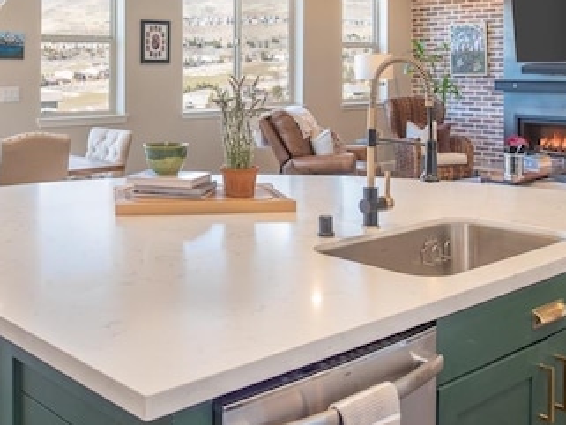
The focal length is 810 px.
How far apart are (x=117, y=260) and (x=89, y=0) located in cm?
612

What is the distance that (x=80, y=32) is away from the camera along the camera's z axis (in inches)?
290

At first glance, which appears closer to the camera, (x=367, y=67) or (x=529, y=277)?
(x=529, y=277)

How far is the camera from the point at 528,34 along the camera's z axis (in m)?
9.41

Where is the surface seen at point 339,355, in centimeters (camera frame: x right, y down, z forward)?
(10, 25, 140)

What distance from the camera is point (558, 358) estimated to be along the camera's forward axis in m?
1.99

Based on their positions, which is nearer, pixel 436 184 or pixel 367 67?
pixel 436 184

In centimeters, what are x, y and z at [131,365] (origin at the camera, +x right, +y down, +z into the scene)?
(-23, 23, 118)

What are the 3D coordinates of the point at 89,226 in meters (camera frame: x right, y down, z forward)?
(-0.55, 0.04, 2.26)

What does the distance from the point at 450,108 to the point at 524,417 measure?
9037mm

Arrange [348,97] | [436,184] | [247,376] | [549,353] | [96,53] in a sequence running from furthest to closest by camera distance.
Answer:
[348,97] > [96,53] > [436,184] > [549,353] > [247,376]

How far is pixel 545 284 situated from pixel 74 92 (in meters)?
6.13

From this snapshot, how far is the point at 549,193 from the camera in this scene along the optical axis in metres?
2.99

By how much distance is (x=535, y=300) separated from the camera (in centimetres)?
190

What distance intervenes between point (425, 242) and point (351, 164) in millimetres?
5134

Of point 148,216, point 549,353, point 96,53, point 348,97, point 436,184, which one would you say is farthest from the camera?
point 348,97

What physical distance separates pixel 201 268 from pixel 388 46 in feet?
29.8

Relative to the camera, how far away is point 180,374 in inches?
45.3

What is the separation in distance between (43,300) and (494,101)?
927cm

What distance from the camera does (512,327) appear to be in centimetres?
183

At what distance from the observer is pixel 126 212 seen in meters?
2.43

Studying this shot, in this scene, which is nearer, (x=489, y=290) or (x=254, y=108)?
(x=489, y=290)

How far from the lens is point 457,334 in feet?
5.46
